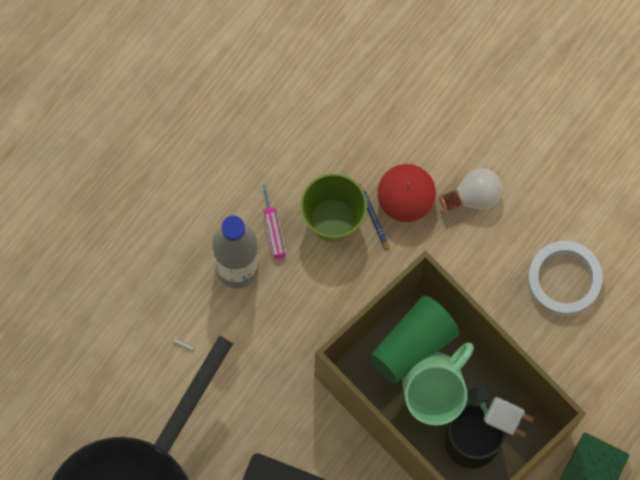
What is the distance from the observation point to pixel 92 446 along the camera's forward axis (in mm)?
3029

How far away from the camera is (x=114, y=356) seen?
316.5 centimetres

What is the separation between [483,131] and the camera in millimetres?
3249

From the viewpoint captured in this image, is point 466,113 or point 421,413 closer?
point 421,413

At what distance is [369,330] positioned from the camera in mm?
3172

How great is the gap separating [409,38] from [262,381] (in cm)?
53.8

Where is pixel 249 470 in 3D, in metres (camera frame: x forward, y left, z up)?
(3.121, 0.096, -0.313)

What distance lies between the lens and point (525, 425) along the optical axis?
3.146 m

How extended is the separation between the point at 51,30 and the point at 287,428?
664mm

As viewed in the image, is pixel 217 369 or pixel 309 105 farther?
pixel 309 105

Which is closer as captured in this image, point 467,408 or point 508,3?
point 467,408

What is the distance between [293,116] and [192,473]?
525 millimetres

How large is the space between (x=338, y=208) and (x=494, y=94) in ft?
0.914

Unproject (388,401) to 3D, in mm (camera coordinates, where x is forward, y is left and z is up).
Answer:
(3151, -94, -221)

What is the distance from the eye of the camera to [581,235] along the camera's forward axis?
3.214 meters

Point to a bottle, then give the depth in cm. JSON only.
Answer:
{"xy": [235, 253], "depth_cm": 303.2}

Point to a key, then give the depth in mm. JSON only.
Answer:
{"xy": [479, 397], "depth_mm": 3056}

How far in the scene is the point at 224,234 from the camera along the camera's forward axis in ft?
9.752

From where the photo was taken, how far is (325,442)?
10.301 feet
